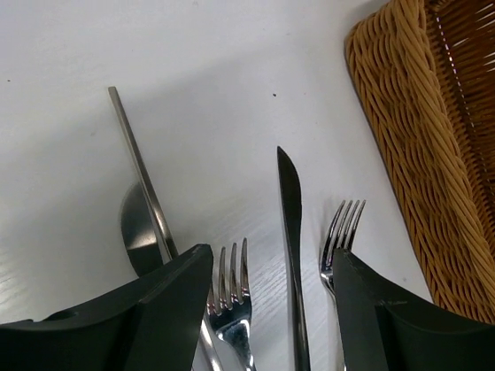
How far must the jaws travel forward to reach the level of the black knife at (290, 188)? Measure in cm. Roughly 6.9 cm ahead of the tips.
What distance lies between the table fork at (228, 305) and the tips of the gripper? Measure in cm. Distance is 5.7 cm.
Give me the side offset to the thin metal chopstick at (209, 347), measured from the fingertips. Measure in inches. About 1.3 in to the left, I think.
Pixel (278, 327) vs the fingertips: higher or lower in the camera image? Pixel (278, 327) is lower in the camera image.
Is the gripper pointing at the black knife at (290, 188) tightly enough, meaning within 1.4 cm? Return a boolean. False
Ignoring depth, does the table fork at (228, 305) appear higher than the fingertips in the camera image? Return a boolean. False.
